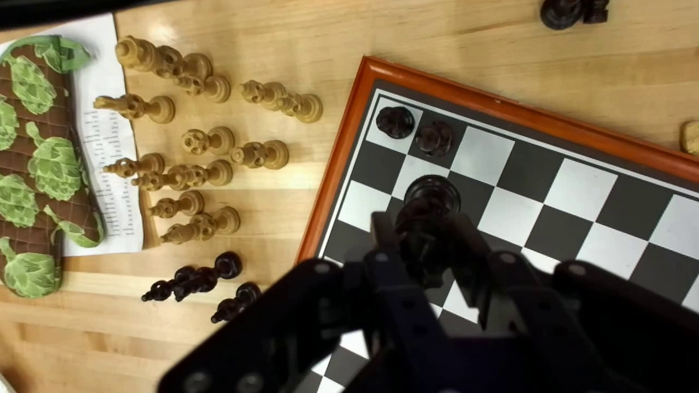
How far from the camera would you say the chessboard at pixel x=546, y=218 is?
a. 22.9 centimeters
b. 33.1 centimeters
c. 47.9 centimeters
b. 33.1 centimeters
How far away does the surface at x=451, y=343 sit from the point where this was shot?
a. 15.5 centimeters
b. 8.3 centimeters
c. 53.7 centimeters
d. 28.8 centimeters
b. 8.3 centimeters
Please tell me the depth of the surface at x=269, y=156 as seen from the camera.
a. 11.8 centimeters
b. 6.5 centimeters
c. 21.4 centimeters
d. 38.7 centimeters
d. 38.7 centimeters
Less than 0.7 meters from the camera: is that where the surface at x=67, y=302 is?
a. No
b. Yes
b. Yes
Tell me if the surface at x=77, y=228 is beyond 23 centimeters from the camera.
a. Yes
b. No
a. Yes
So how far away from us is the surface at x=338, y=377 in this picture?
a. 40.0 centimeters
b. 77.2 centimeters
a. 40.0 centimeters
